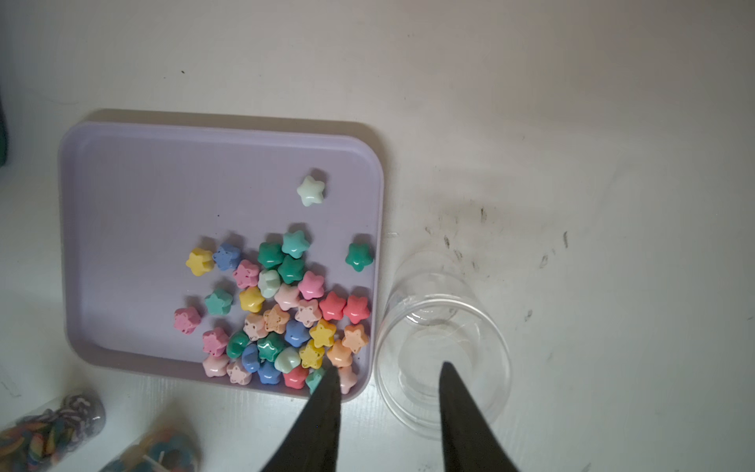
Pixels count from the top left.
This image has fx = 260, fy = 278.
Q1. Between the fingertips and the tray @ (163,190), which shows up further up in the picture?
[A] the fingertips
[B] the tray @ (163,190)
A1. B

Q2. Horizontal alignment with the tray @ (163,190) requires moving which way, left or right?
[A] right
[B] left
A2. B

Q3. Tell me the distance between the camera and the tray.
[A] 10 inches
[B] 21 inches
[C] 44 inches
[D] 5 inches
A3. A

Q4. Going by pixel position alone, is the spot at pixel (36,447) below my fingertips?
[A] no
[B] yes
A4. B

